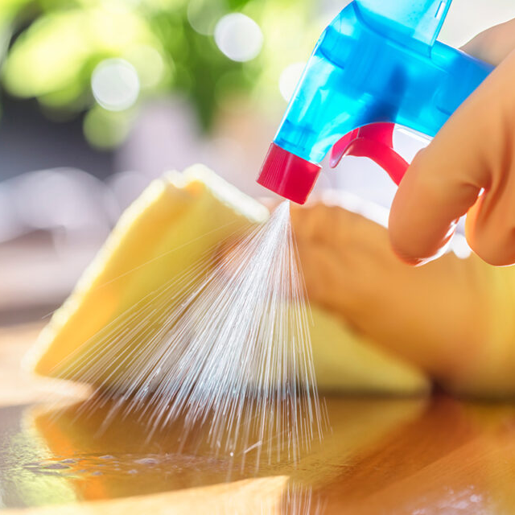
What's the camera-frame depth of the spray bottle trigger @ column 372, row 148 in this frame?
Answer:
44.1 cm
